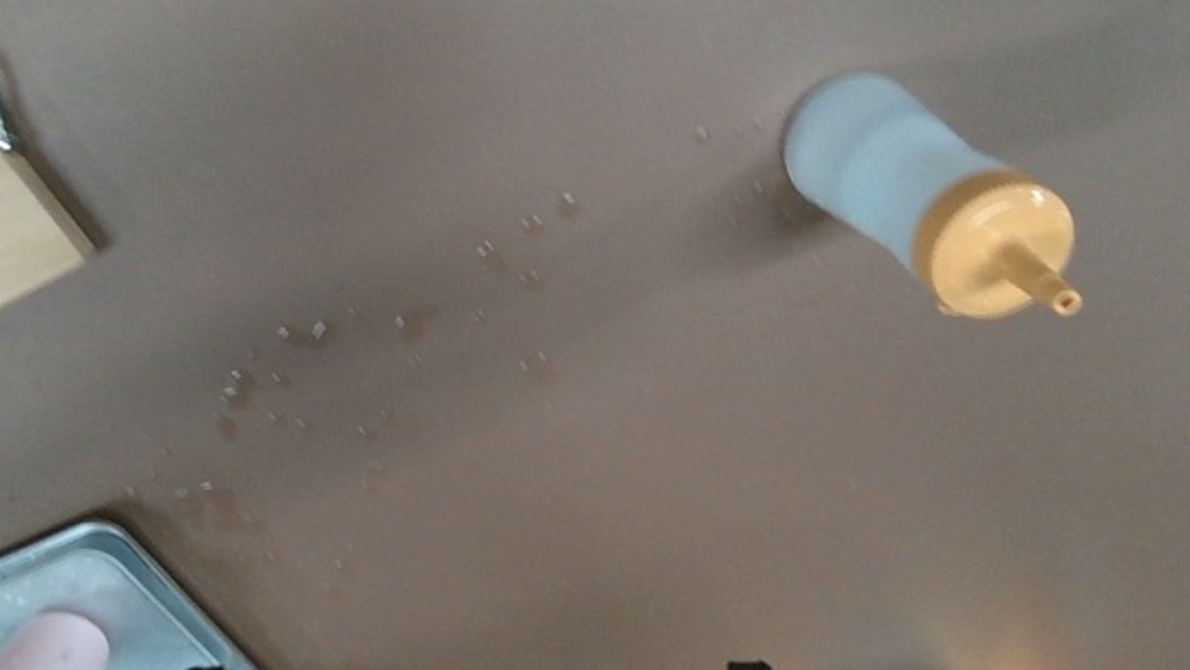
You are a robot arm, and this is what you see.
Q1. Order the small scale and the bottle by distance to the camera: which is closest?
A1. the bottle

Q2. What width must the gripper clear to close on the bottle? Roughly is fine.
A2. approximately 5 centimetres

Q3. Work out how far the bottle seen at 976,226 is from the small scale seen at 89,571. Roughly is fine.
A3. approximately 52 centimetres

